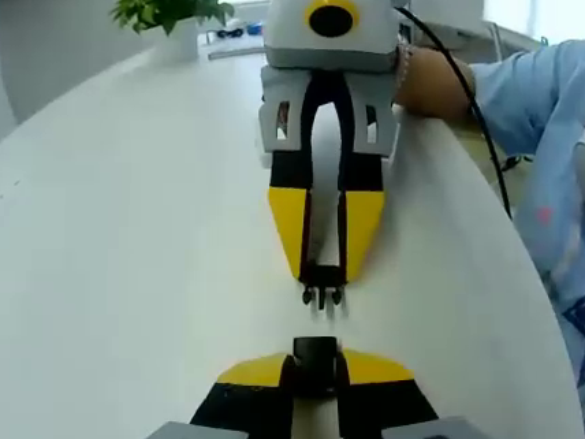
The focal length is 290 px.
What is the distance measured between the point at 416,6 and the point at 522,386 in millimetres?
2317

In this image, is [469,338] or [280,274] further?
[280,274]

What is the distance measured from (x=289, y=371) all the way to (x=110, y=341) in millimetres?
108

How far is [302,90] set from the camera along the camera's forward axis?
152mm

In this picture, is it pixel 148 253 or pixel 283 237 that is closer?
pixel 283 237

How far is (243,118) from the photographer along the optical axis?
1.053ft

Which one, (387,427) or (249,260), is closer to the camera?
(387,427)

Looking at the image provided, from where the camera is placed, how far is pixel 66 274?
0.538 ft

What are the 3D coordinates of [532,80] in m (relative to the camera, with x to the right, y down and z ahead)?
(0.251, -0.150, 0.200)

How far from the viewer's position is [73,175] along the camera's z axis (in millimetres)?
268

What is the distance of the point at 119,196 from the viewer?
0.228 m

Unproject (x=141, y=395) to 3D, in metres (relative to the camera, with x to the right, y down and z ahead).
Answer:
(-0.075, 0.085, 0.108)

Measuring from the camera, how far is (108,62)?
158.1 centimetres

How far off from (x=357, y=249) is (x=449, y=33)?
223.2 cm

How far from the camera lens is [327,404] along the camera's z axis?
0.346 ft

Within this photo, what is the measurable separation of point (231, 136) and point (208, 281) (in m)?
0.180

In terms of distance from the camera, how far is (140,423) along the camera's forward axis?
0.319 ft

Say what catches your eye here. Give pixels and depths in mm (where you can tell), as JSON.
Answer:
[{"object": "buckle", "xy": [315, 358], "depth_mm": 110}, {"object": "light blue shirt", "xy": [581, 110]}, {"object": "round white table", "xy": [103, 260], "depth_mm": 173}]
